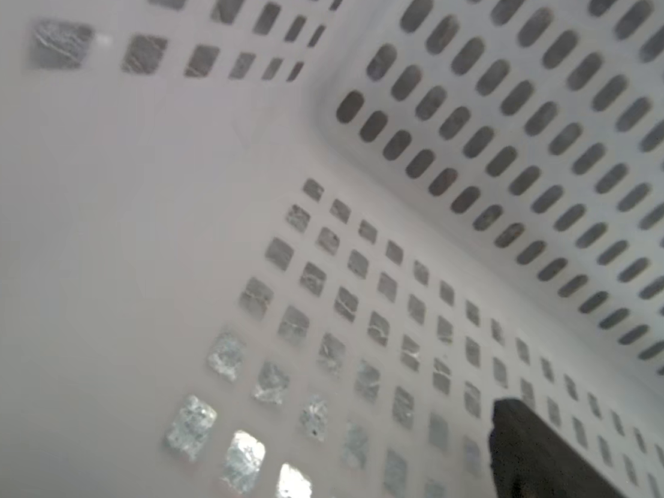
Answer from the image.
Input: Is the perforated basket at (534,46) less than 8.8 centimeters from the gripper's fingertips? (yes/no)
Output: no
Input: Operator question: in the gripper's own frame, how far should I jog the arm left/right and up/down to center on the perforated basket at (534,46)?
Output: right by 7.6 centimeters, up by 6.7 centimeters
